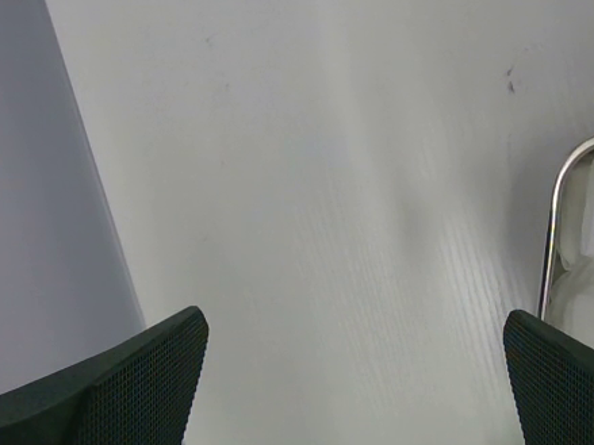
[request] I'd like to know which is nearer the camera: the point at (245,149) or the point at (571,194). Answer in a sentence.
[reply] That would be the point at (571,194).
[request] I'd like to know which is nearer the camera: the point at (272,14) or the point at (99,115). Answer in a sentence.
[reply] That would be the point at (272,14).
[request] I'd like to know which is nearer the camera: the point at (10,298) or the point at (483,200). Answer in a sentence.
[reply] That would be the point at (483,200).
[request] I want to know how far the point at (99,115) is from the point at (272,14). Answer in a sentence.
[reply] I'd say 0.150 m.
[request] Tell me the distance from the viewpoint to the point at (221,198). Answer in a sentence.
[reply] The point at (221,198) sits about 0.360 m away.
